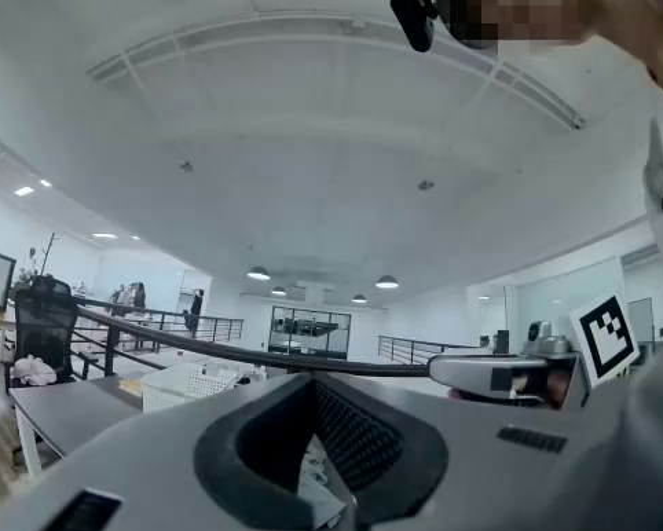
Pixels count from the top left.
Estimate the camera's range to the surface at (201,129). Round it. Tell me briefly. About 2.2 m from the camera.
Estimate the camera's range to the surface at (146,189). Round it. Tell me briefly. About 2.4 m from the camera.
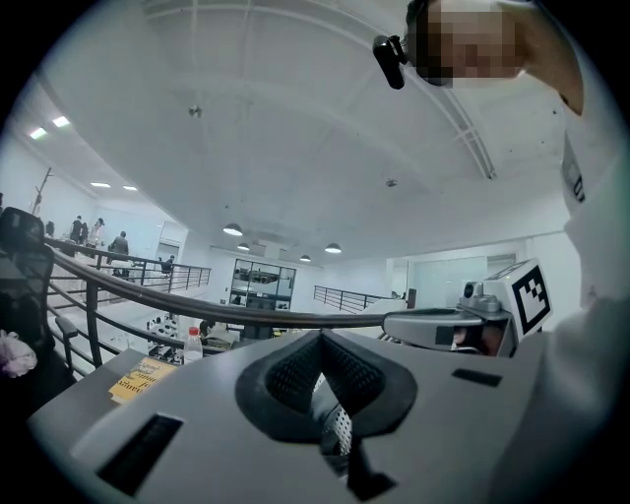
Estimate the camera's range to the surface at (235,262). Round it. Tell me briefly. About 6.9 m from the camera.
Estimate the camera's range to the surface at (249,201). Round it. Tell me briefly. About 4.0 m from the camera.
